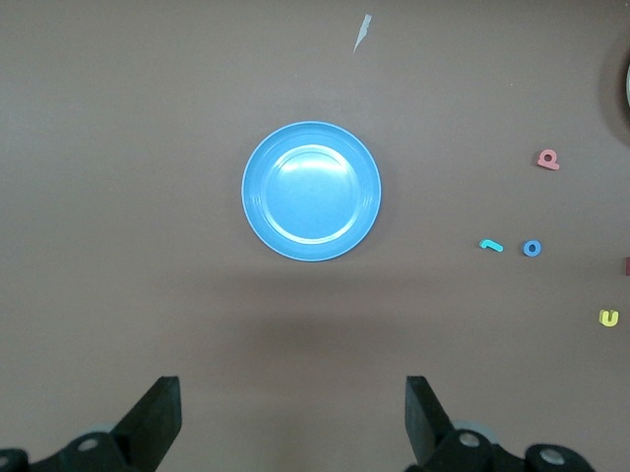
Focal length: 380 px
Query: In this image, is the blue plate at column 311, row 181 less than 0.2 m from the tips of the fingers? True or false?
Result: false
